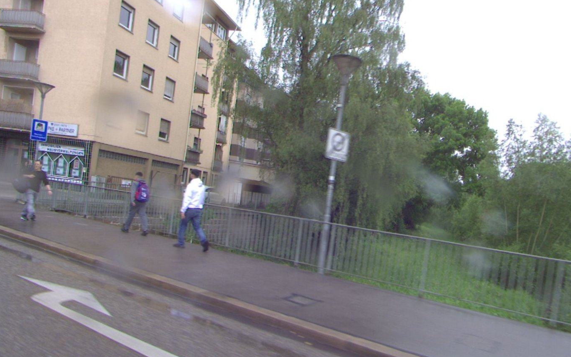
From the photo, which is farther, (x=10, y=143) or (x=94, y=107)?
(x=10, y=143)

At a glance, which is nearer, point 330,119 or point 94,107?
point 330,119

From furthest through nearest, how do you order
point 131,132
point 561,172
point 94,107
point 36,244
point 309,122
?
point 561,172 → point 131,132 → point 94,107 → point 309,122 → point 36,244

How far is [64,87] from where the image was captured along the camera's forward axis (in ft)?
85.6

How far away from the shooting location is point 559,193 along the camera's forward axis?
1358 inches

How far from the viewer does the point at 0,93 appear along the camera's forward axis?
89.4ft

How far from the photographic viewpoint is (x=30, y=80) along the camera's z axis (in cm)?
2606

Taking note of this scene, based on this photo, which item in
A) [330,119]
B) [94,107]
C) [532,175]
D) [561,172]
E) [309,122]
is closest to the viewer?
[309,122]

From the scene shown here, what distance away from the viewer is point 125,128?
2756 cm

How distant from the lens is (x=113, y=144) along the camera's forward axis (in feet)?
87.6

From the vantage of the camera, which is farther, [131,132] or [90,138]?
[131,132]

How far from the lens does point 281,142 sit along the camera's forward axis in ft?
84.0

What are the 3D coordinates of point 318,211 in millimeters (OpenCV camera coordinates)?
(1869, 1770, 22671)

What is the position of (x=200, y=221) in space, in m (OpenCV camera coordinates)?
(-1.89, 0.96, 9.62)

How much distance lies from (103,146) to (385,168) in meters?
16.6

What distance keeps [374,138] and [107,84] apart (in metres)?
16.1

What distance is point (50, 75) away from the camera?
26.4 metres

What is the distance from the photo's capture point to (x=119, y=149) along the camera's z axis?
27.3 m

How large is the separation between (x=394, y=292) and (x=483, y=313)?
624 centimetres

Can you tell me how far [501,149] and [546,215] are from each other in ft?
22.5

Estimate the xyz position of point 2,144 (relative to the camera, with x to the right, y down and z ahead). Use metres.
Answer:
(-17.06, -1.94, 27.49)

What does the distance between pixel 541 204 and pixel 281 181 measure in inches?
868

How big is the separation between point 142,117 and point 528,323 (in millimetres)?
25632
